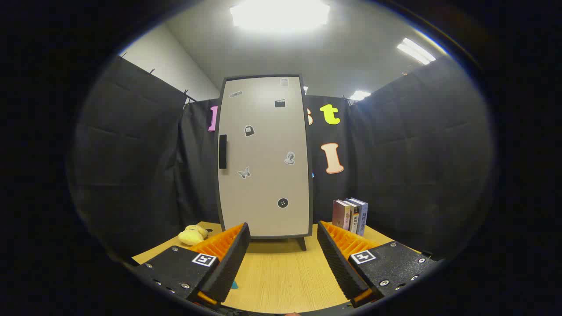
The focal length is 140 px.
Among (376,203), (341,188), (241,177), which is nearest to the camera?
(241,177)

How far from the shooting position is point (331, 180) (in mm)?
1228

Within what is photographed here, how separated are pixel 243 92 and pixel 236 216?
0.581 metres

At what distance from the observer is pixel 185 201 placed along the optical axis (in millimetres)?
1056

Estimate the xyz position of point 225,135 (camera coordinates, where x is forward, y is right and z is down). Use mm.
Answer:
(496, -219, -119)

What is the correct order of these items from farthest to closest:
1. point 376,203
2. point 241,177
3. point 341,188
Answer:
point 341,188 > point 376,203 > point 241,177

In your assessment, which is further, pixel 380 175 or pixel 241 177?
pixel 380 175

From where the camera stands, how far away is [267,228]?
0.500 meters

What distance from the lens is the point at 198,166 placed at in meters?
1.122

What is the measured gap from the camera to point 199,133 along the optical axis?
1163 mm

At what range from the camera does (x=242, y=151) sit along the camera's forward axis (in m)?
0.514

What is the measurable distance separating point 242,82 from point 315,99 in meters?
0.951

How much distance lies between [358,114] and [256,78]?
41.68 inches

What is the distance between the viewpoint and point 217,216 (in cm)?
109.0

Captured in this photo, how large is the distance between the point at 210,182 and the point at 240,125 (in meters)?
0.840

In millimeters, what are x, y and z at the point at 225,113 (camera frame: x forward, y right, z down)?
(518, -241, -234)

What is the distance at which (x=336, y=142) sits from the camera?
1.263m

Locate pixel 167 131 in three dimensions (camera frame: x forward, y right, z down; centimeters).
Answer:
(98.3, -109.7, -35.2)

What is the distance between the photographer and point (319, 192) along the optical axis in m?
1.213

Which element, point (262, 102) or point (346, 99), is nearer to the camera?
point (262, 102)

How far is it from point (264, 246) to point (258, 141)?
533 millimetres

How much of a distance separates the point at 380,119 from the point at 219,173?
3.991 feet
